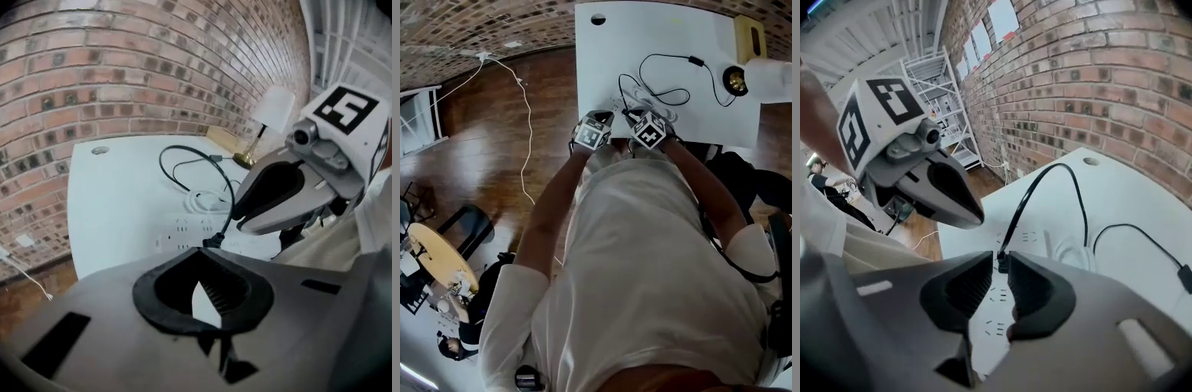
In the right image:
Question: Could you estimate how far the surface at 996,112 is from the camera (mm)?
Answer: ~845 millimeters.

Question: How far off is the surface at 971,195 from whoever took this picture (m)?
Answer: ~0.149 meters.

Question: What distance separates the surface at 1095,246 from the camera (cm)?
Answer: ~14.9 centimeters.

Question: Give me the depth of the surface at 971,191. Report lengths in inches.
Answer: ~6.1 inches.

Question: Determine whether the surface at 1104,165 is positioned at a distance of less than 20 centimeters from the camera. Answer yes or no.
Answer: No.

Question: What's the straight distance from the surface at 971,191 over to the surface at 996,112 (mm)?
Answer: ~980 millimeters.

